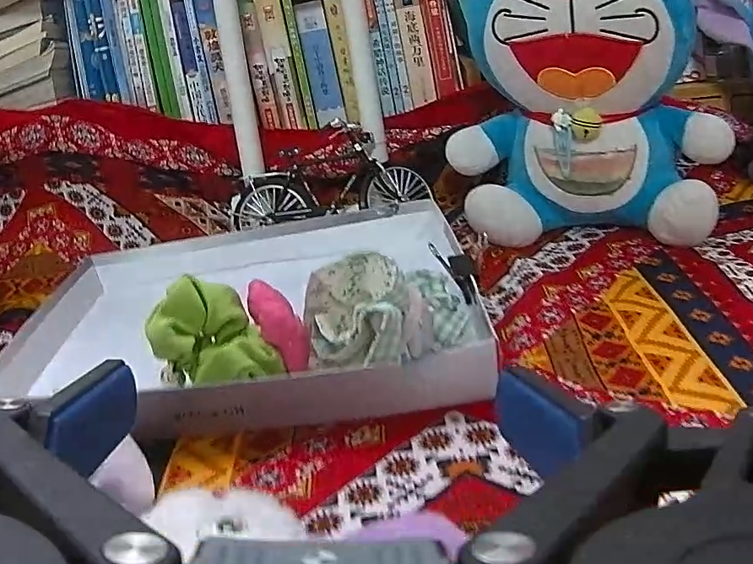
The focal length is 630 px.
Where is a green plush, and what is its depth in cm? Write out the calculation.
Pixel: (199, 329)
Endpoints: (169, 367), (247, 315)
Apparent size = √((247 - 169)² + (367 - 315)²) = 94 px
Physical size ≈ 5.2 cm
Distance from the camera = focal length · physical size / apparent size = 630 · 5.2 / 94 = 34.9 cm
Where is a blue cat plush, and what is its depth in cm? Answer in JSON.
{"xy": [579, 17], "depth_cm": 37.5}
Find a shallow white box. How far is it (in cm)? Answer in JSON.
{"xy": [91, 321], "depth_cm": 46.0}
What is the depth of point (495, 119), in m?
0.474
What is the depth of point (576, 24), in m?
0.377
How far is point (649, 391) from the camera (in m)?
0.272
